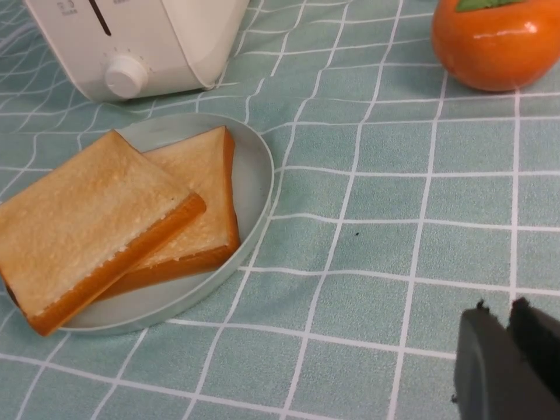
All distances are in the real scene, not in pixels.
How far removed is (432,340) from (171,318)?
14.6 cm

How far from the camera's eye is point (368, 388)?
0.245 m

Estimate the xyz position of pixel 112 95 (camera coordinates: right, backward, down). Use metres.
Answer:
(-0.143, -0.459, -0.098)

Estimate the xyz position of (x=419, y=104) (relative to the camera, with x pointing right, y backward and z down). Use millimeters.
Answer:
(100, -378, -76)

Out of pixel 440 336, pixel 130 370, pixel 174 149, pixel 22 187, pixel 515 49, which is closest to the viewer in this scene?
pixel 440 336

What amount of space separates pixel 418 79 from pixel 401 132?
0.069 metres

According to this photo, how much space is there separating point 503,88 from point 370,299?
6.97 inches

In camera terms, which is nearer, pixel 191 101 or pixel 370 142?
pixel 370 142

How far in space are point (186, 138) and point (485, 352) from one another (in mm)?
332

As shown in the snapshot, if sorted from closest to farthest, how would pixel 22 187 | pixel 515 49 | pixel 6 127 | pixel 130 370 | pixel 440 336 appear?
pixel 440 336
pixel 130 370
pixel 515 49
pixel 22 187
pixel 6 127

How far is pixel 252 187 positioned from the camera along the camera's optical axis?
362mm

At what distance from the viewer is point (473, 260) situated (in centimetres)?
27.6

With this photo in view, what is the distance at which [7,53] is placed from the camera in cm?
65.5

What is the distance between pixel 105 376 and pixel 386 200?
0.190 meters

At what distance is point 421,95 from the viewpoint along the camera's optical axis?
1.259 feet

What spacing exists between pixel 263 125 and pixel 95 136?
5.91 inches

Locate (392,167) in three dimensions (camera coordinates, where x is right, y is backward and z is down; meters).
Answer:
(0.073, -0.340, -0.027)

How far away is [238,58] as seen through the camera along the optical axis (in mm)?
494

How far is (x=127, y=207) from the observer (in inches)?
12.94

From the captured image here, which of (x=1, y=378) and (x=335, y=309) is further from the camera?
(x=1, y=378)

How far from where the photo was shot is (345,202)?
332 mm

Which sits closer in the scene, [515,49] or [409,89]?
[515,49]

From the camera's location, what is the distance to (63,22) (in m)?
0.410
